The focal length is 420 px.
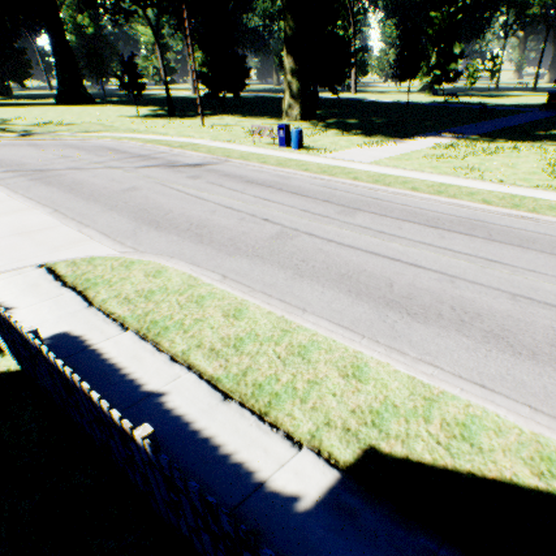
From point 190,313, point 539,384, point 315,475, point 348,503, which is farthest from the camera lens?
point 190,313

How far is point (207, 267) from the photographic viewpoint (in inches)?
389

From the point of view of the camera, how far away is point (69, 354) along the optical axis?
6.83m

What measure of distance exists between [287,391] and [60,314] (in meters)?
4.76

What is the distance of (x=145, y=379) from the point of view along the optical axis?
6093 mm

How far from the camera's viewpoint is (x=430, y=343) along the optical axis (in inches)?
256

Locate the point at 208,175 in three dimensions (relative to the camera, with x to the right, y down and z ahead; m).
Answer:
(-2.81, -4.28, 18.79)

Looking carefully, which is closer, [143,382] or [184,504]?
[184,504]

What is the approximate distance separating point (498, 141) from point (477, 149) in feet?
11.8

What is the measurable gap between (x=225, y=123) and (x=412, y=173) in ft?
77.5

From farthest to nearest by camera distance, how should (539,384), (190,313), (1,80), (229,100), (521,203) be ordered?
1. (1,80)
2. (229,100)
3. (521,203)
4. (190,313)
5. (539,384)

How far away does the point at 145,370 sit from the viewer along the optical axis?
629cm

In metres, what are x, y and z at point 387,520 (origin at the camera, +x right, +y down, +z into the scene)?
(1.05, 2.35, 3.73)

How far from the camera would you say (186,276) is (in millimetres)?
9197

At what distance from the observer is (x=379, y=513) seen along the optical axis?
3.80m

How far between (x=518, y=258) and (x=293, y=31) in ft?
106

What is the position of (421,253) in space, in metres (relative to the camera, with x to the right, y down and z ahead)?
(3.50, -0.60, 9.90)

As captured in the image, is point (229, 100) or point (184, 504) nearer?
point (184, 504)

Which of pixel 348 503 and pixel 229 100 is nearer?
pixel 348 503

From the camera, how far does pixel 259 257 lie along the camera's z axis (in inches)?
404

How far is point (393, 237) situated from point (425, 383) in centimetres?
613

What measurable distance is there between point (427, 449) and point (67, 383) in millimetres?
4021

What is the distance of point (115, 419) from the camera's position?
382 cm
